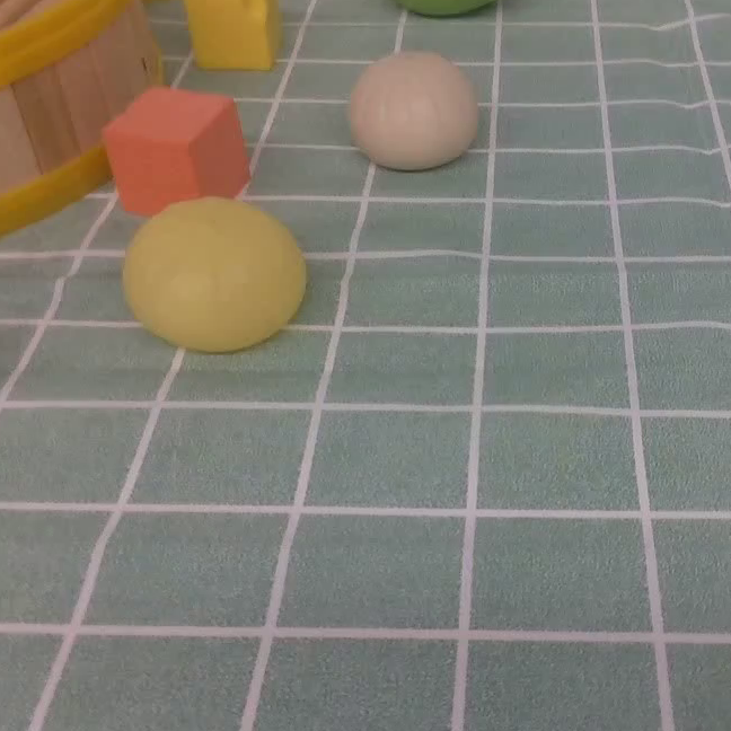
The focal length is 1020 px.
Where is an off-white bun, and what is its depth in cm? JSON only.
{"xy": [413, 109], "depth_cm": 39.6}
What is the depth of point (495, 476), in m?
0.285
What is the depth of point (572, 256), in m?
0.358
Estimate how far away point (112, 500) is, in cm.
28.5
